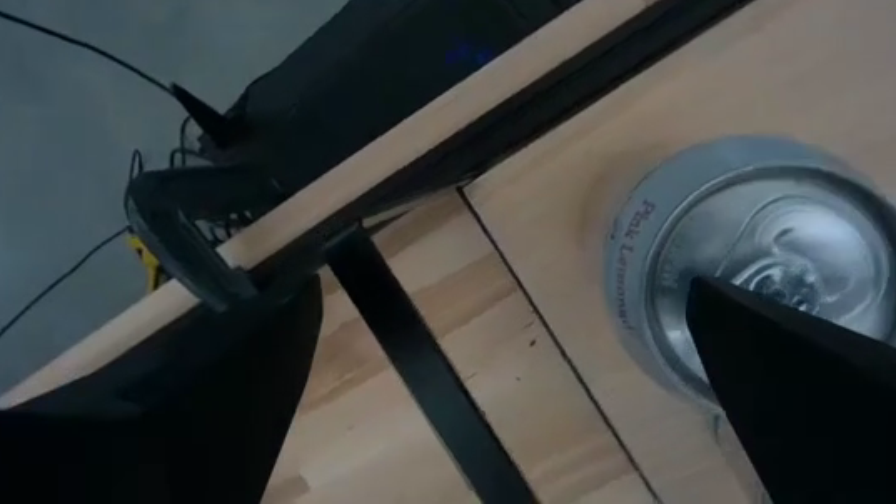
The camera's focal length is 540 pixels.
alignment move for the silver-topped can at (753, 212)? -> The in-plane displacement between the gripper axis and the silver-topped can amounts to 4.8 centimetres to the right and 1.8 centimetres up.
